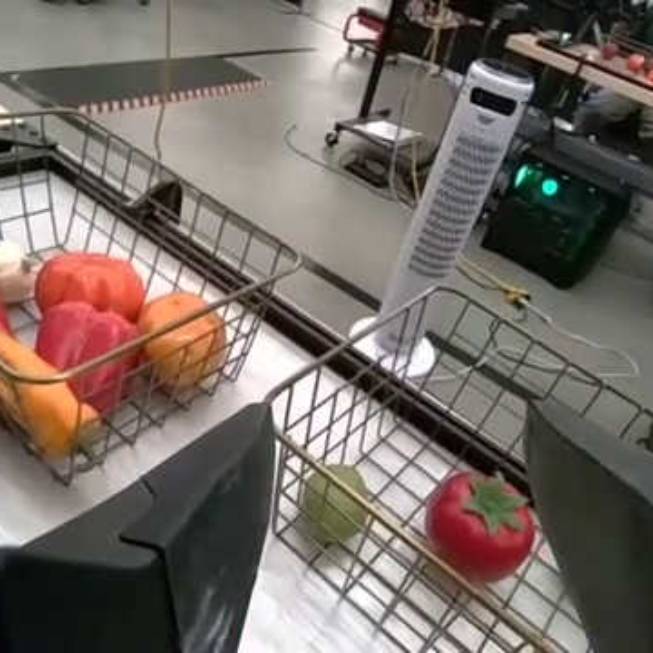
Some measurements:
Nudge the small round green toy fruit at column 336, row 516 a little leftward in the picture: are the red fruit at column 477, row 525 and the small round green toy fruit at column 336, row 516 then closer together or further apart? further apart
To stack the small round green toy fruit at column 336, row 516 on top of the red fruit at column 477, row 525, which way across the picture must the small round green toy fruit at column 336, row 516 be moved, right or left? right
